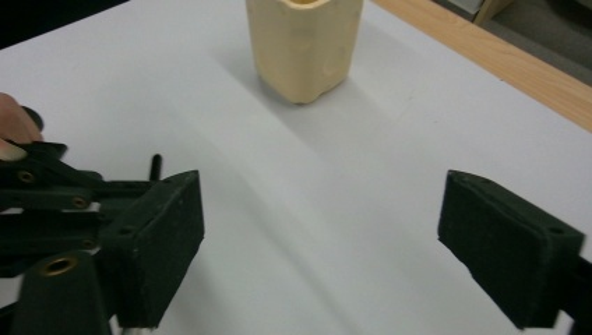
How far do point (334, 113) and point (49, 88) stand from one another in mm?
307

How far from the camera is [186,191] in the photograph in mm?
88

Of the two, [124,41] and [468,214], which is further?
[124,41]

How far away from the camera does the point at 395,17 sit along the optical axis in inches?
15.30

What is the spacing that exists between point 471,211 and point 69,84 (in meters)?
0.397

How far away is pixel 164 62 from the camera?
0.346m

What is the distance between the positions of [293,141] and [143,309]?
0.761 feet

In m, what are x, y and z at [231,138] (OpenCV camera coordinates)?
(-0.062, -0.027, 0.292)

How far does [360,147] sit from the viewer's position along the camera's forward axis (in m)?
0.287

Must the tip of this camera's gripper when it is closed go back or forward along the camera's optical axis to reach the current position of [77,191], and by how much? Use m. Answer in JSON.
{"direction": "forward", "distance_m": 0.025}

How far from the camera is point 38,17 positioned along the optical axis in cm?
42.9

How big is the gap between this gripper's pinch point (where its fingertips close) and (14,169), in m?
0.115

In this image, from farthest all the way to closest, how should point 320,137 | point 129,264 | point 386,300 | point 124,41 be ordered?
point 124,41 > point 320,137 > point 386,300 > point 129,264

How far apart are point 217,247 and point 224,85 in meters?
0.176

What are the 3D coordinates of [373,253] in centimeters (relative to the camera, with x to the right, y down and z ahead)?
(6.1, 6.8, 23.7)

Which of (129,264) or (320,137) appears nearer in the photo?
(129,264)

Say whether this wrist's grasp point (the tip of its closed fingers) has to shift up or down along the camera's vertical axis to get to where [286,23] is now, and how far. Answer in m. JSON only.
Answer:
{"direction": "up", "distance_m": 0.116}

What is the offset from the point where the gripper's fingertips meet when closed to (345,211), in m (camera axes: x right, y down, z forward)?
(0.033, 0.031, 0.143)

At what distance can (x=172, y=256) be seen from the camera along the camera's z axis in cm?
7.9

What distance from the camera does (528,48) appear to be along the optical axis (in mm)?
1292

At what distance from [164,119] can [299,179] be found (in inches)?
5.98

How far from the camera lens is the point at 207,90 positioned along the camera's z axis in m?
0.324

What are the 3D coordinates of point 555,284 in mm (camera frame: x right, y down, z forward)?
(57, 26, 67)

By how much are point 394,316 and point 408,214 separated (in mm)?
81

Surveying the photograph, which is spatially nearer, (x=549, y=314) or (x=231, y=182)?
(x=549, y=314)

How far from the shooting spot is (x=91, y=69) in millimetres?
341

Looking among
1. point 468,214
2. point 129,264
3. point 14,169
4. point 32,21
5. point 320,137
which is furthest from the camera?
point 32,21
